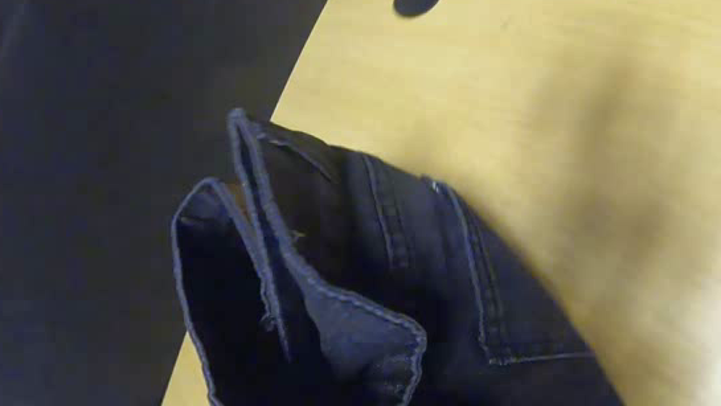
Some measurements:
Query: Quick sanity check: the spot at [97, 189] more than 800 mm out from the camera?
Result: no
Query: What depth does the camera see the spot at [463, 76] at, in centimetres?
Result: 31.0 cm
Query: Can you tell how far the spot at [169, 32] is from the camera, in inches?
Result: 13.2 in
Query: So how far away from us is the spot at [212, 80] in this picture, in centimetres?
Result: 39.0 cm
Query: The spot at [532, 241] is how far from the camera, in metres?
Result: 0.258 m
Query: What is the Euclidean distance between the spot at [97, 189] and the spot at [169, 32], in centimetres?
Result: 18.9 cm
